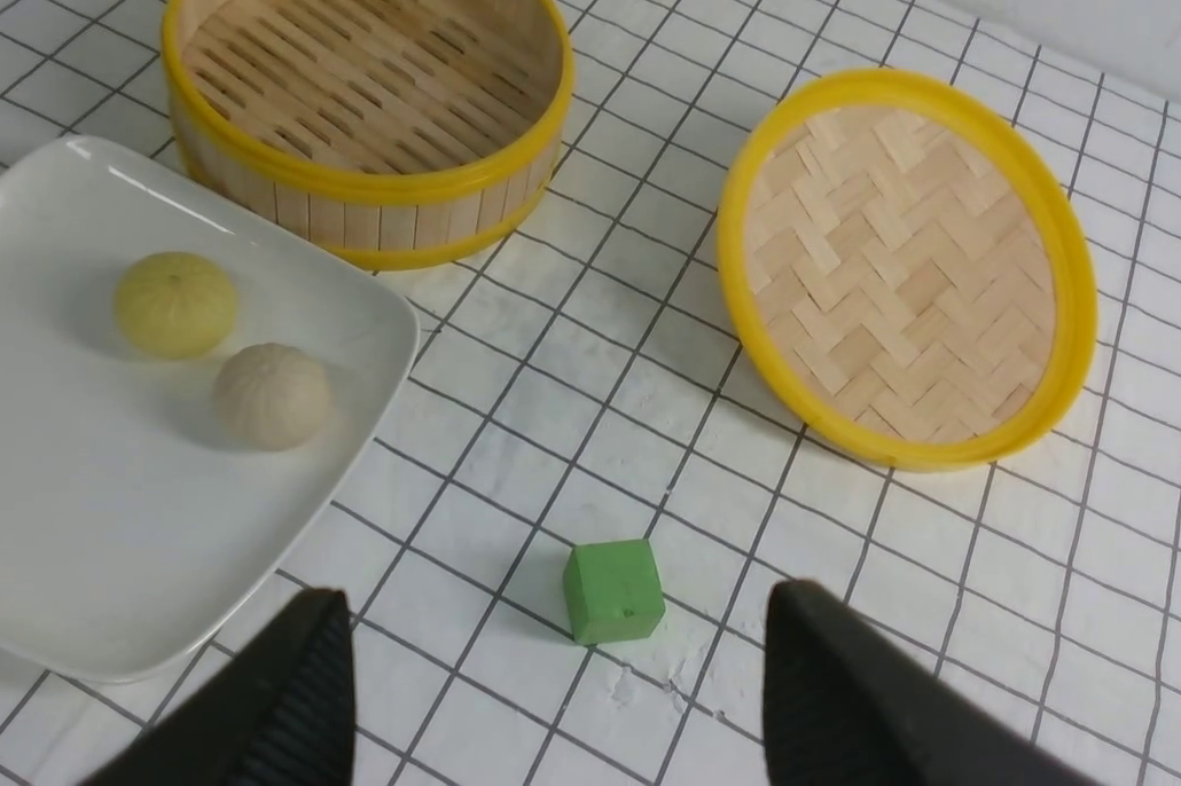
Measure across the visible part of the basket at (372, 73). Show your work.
Real size: about 20.6 cm
Edges: (171, 115), (564, 115)
Size in the image = 564 - 171 = 393 px
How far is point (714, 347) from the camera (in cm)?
57.0
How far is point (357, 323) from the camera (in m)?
0.532
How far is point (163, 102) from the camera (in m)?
0.615
